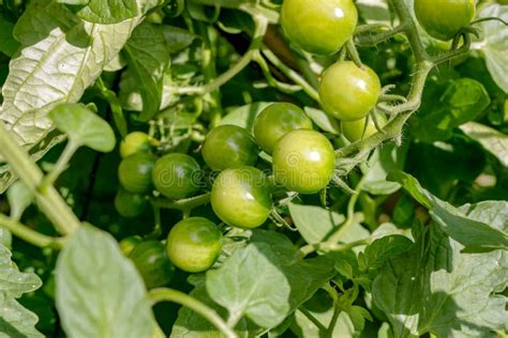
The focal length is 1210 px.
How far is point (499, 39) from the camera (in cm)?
59.2
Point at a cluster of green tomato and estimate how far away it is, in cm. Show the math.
Pixel: (228, 186)
Opposite edges: (123, 242), (323, 135)
Size in pixels = √((323 − 123)² + (242 − 135)²) = 227 px
Actual size ≈ 9.5 cm
Distance = focal length × actual size ÷ size in pixels = 1210 × 9.5 ÷ 227 = 50.6 cm
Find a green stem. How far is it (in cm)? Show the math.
Pixel: (234, 68)
Opposite edges: (187, 94), (267, 26)
Size in pixels = √((267 − 187)² + (94 − 26)²) = 105 px
Actual size ≈ 5.2 cm
Distance = focal length × actual size ÷ size in pixels = 1210 × 5.2 ÷ 105 = 59.9 cm
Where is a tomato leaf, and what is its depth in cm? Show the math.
Pixel: (148, 64)
Opposite edges: (146, 22), (150, 118)
Size in pixels = √((150 − 146)² + (118 − 22)²) = 96 px
Actual size ≈ 4.5 cm
Distance = focal length × actual size ÷ size in pixels = 1210 × 4.5 ÷ 96 = 56.7 cm
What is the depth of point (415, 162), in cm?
65.4
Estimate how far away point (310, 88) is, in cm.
61.4
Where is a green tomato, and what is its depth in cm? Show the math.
Pixel: (241, 197)
Opposite edges: (224, 170), (260, 225)
Size in pixels = √((260 − 224)² + (225 − 170)²) = 66 px
Actual size ≈ 2.6 cm
Distance = focal length × actual size ÷ size in pixels = 1210 × 2.6 ÷ 66 = 47.7 cm
